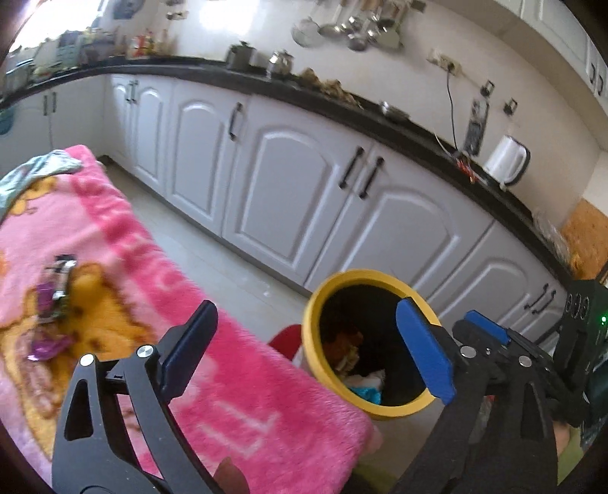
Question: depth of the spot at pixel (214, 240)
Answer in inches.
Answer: 41.7

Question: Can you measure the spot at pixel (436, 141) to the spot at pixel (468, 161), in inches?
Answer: 14.8

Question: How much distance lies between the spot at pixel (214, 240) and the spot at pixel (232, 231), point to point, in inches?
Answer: 8.0

